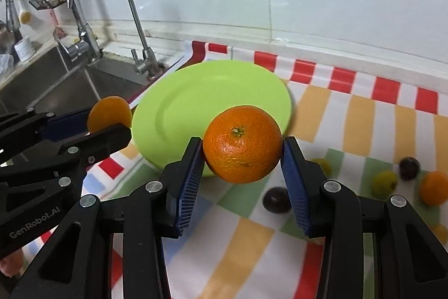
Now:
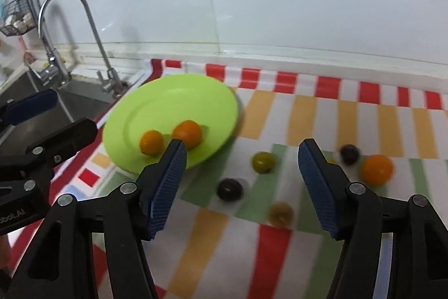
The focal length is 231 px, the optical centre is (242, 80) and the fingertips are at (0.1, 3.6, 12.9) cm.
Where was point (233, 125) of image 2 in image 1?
[284, 123]
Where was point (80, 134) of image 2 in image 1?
[115, 139]
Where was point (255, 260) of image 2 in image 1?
[299, 282]
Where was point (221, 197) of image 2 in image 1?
[267, 208]
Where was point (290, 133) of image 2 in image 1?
[346, 138]
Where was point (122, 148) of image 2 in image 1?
[154, 138]
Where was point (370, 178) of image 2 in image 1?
[428, 196]
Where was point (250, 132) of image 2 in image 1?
[303, 132]
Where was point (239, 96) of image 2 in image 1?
[291, 90]
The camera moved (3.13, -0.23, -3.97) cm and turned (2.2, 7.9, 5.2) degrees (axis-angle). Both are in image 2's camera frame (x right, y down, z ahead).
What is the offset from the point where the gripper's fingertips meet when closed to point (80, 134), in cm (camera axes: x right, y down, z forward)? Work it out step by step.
Match in image 1: (115, 139)
Lens distortion: too large to triangulate
Depth by eye ≈ 11.0 cm
Right of the camera ≈ -9.6 cm
Down from the camera ≈ 3.2 cm
Offset = (right, down, depth) − fingertips = (-9.6, 3.2, 11.0) − (0.1, 3.6, 12.9) = (-9.7, -0.4, -1.9) cm
Between the fingers? no
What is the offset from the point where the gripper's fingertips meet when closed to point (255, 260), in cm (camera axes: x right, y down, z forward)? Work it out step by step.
Match in image 1: (299, 282)
Lens distortion: too large to triangulate
Depth by eye ≈ 17.3 cm
Right of the camera ≈ 1.3 cm
Down from the camera ≈ 17.3 cm
Offset = (right, down, depth) − fingertips = (1.3, 17.3, 17.3) − (0.1, 3.6, 12.9) = (1.2, 13.7, 4.4) cm
Between the fingers? no
